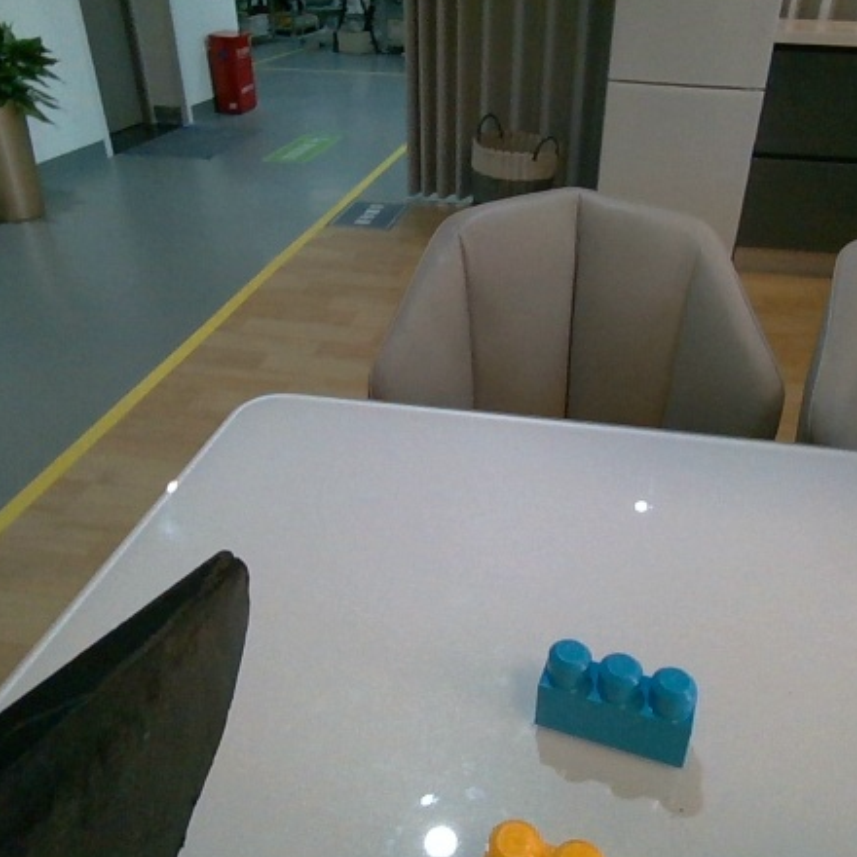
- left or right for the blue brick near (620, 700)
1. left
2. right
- 2
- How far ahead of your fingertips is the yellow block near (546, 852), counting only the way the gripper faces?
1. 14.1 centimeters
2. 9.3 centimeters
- 1
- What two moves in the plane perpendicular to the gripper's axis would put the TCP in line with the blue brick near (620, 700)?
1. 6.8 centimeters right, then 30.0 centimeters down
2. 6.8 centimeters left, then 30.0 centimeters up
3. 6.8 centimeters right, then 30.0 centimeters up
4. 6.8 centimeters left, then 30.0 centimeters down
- 1
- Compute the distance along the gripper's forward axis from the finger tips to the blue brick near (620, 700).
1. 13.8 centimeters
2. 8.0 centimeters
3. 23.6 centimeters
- 3
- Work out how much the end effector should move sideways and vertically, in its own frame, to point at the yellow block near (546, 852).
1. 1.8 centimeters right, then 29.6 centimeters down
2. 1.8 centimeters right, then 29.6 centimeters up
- 1
